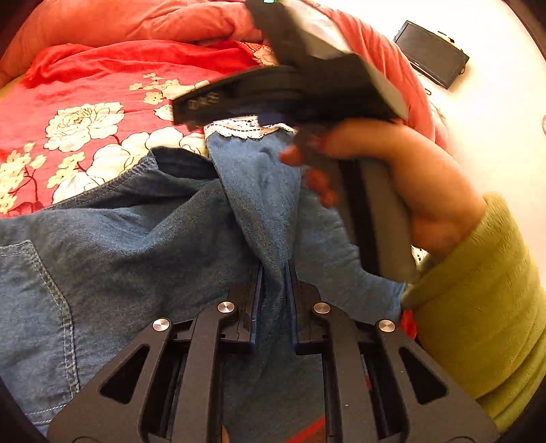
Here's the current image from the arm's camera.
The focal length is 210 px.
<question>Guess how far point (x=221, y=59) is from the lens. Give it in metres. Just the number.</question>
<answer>0.36</answer>
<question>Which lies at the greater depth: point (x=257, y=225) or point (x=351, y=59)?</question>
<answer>point (x=257, y=225)</answer>
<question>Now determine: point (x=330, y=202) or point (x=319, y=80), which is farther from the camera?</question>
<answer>point (x=330, y=202)</answer>
